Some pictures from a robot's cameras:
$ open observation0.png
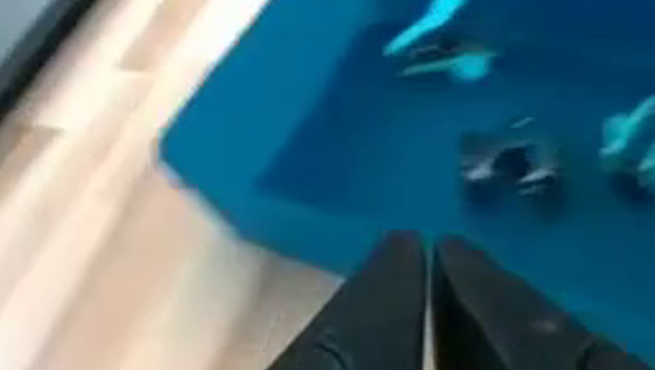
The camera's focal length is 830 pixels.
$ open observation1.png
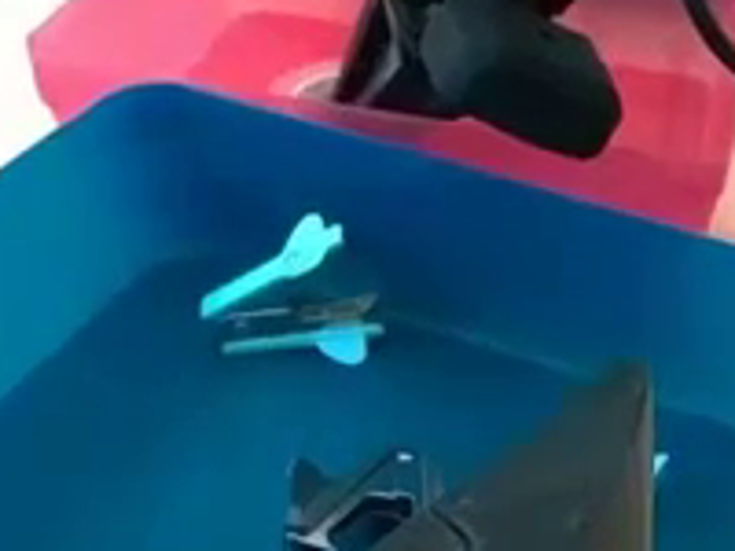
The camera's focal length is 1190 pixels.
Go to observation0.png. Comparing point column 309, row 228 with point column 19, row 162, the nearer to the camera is point column 309, row 228.
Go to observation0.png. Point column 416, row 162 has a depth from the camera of 43.1 centimetres.
